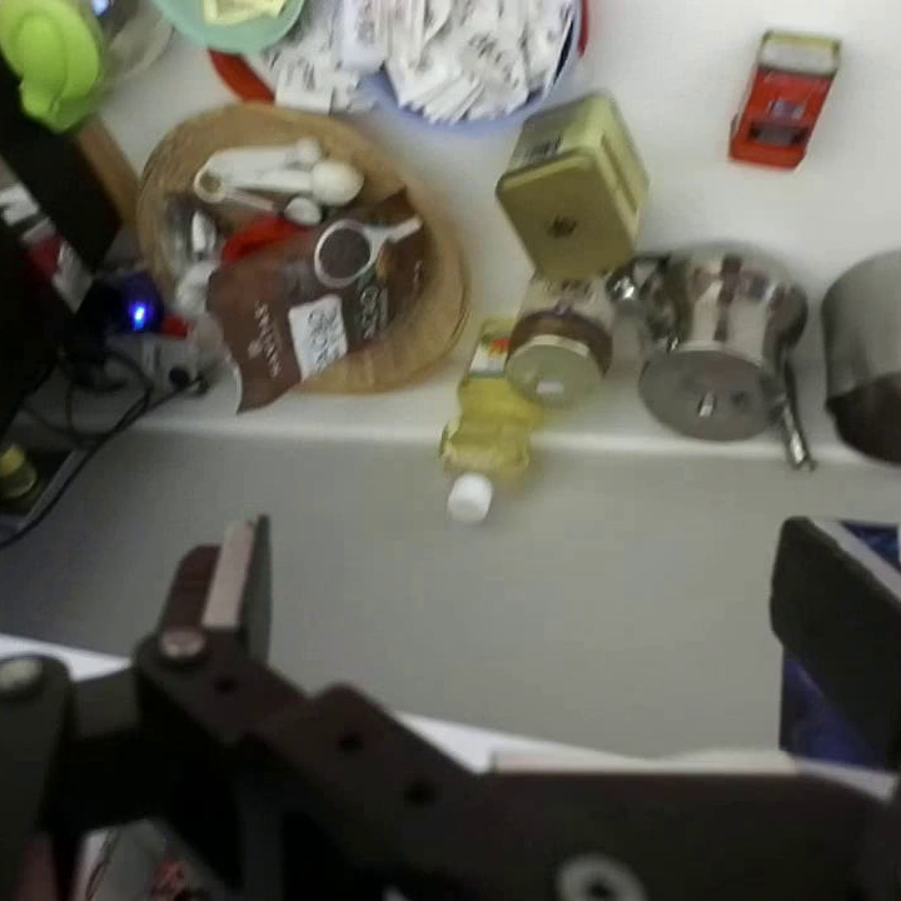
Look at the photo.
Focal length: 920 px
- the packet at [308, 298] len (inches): 7.0
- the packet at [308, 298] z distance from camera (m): 0.700
